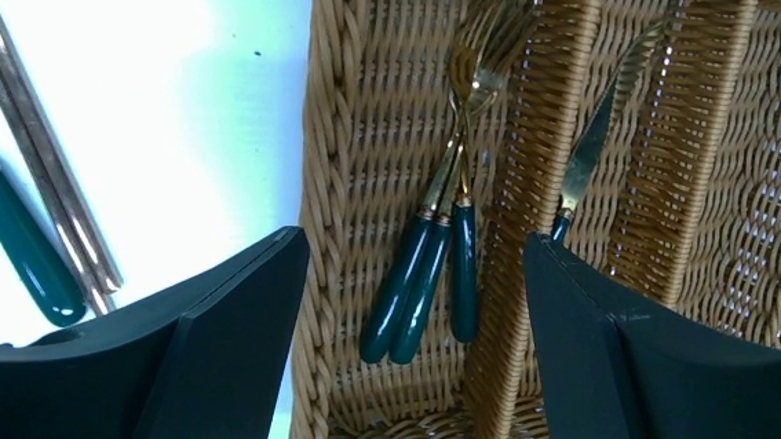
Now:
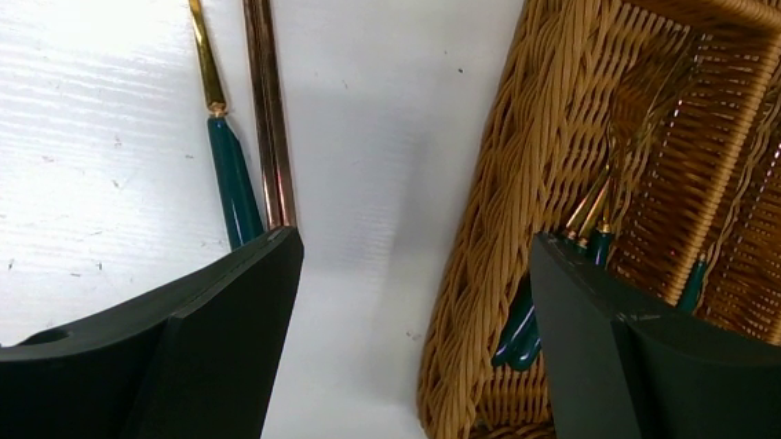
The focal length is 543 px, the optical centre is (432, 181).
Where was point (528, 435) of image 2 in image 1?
[431, 425]
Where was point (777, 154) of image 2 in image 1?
[659, 92]
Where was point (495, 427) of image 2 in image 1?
[394, 422]
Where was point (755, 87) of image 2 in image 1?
[583, 25]
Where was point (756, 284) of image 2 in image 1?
[652, 237]
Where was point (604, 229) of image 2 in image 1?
[464, 202]
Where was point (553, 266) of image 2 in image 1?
on the gripper
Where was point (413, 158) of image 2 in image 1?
[227, 158]
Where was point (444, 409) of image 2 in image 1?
[292, 424]
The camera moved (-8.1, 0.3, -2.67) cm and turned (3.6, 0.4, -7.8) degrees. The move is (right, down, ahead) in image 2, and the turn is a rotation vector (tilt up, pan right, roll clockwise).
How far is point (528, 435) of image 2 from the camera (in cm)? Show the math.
Match in image 1: (431, 425)
Lens distortion: small
Without the rotation = (431, 425) rotated by (-3.6, -0.4, 7.8) degrees = (391, 464)
Shift in x = 391 - 528 = -137 px
Pixels from centre = 391 - 432 = -41 px
Depth = (focal length · move right - pixels from centre · move ahead) / shift = (543 · (-8.1) - (-41) · (-2.67)) / (-137) = (-4398.3 - 109.47) / (-137) = -4507.77 / (-137) = 32.9 cm
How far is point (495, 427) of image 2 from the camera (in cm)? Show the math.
Match in image 1: (394, 422)
Lens distortion: small
Without the rotation = (394, 422) rotated by (-3.6, -0.4, 7.8) degrees = (353, 456)
Shift in x = 353 - 495 = -142 px
Pixels from centre = 353 - 432 = -79 px
Depth = (focal length · move right - pixels from centre · move ahead) / shift = (543 · (-8.1) - (-79) · (-2.67)) / (-142) = (-4398.3 - 210.93) / (-142) = -4609.23 / (-142) = 32.5 cm
